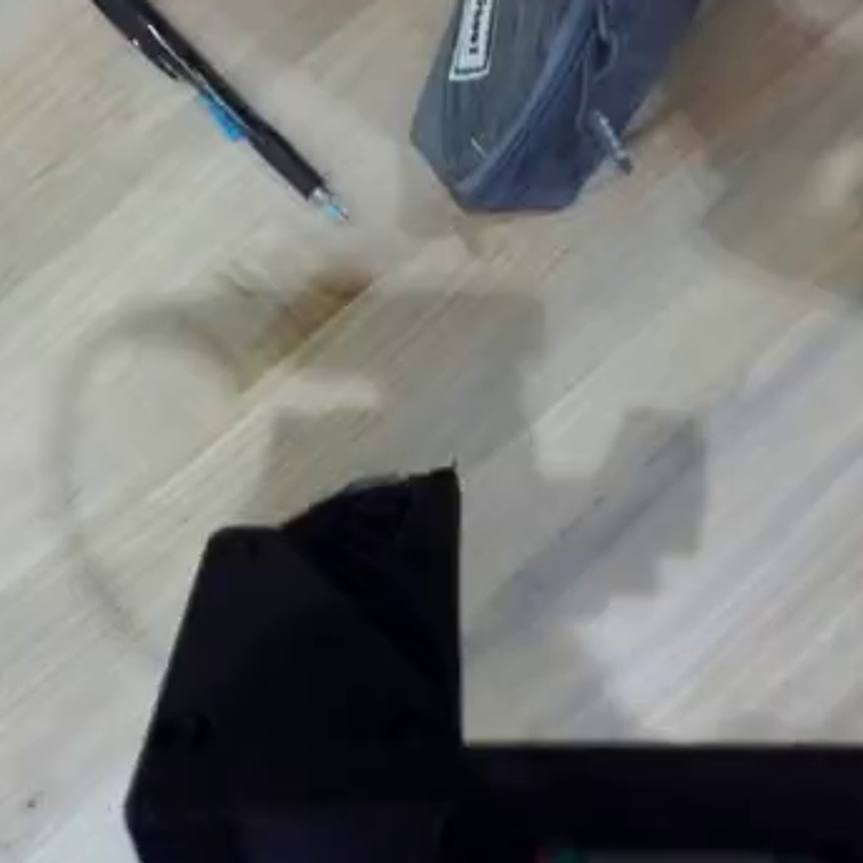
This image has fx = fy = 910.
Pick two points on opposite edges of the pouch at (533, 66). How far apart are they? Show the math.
Physical size ≈ 8.2 cm
Endpoints: (445, 33), (639, 106)
Size in the image = √((639 - 445)² + (106 - 33)²) = 207 px
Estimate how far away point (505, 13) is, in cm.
33.2
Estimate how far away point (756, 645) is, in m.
0.42
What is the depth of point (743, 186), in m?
0.41
